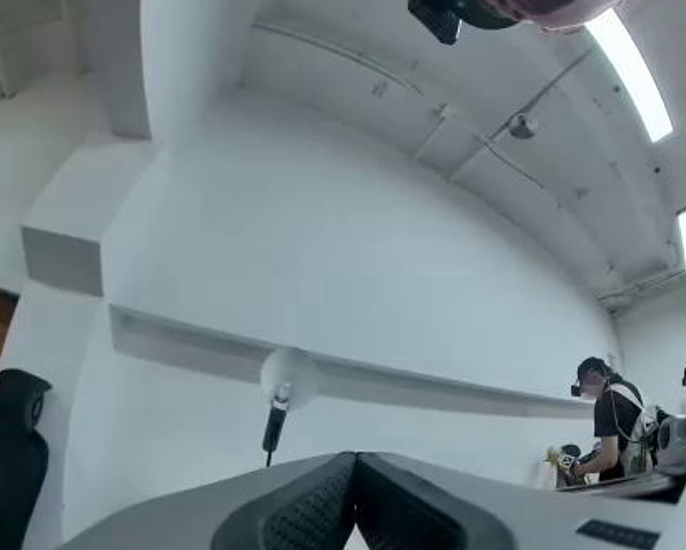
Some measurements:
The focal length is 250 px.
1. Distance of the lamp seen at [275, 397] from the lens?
The image puts the lamp seen at [275, 397] at a depth of 0.562 metres.
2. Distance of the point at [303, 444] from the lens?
The image puts the point at [303, 444] at a depth of 0.867 metres.
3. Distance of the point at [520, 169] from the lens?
The image puts the point at [520, 169] at a depth of 1.708 metres.
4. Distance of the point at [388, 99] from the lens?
The image puts the point at [388, 99] at a depth of 1.576 metres.
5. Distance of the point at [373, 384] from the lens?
The image puts the point at [373, 384] at a depth of 1.111 metres.
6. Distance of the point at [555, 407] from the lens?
The image puts the point at [555, 407] at a depth of 1.569 metres.
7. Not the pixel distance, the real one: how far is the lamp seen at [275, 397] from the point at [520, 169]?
The lamp seen at [275, 397] and the point at [520, 169] are 2.240 metres apart.
